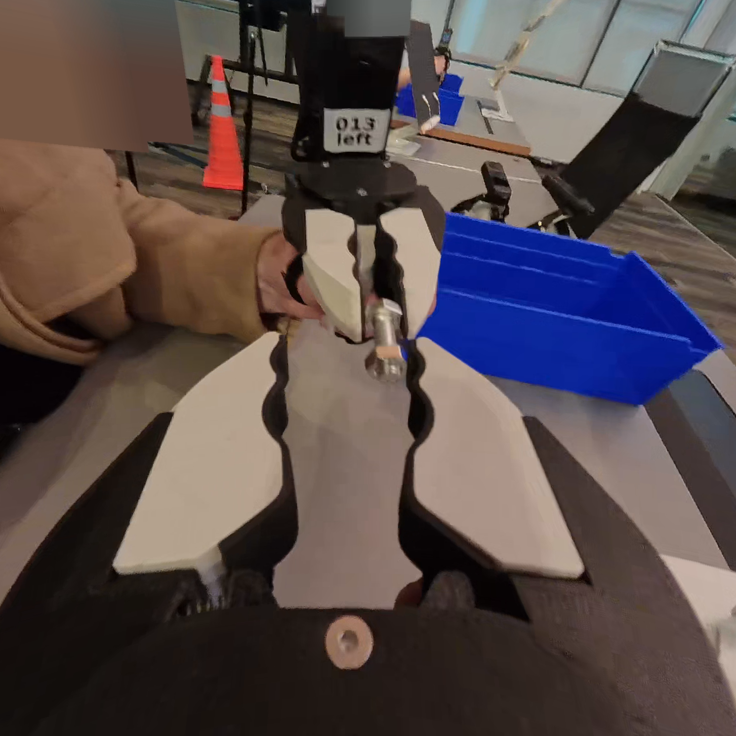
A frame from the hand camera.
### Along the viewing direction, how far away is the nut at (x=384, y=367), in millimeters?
Approx. 162 millimeters.

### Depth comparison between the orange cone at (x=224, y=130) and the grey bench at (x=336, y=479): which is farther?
The orange cone.

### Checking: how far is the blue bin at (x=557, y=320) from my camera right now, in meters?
Approx. 0.387 meters.

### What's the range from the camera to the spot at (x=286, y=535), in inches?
Approx. 2.9 inches.

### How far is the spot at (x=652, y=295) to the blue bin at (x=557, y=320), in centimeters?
Approx. 19.8 centimeters.

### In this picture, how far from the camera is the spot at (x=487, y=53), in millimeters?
Approx. 4155 millimeters.

